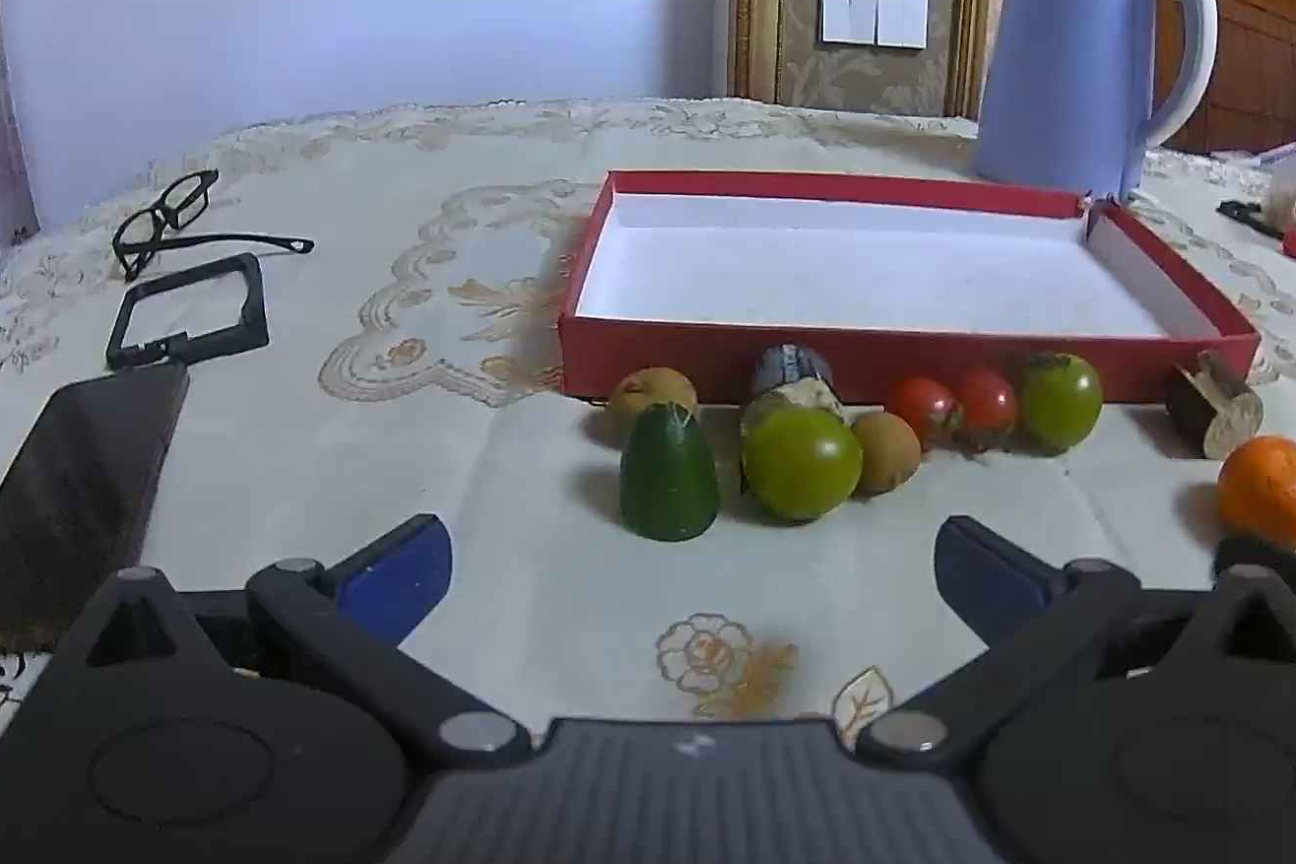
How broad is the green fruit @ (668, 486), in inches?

Somewhere near 1.1 in.

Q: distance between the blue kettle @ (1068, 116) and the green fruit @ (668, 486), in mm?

Roughly 470 mm in a straight line.

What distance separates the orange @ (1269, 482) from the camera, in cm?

Close to 18.8 cm.

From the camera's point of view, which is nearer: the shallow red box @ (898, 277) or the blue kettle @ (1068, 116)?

The shallow red box, I think.

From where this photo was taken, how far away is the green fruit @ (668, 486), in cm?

20.6 cm, roughly.

